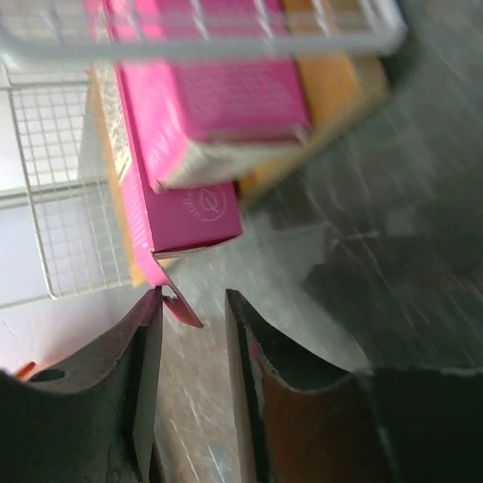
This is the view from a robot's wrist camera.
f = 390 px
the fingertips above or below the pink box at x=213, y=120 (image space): below
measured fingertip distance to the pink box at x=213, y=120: 8.0 cm
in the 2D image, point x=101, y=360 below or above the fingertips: below
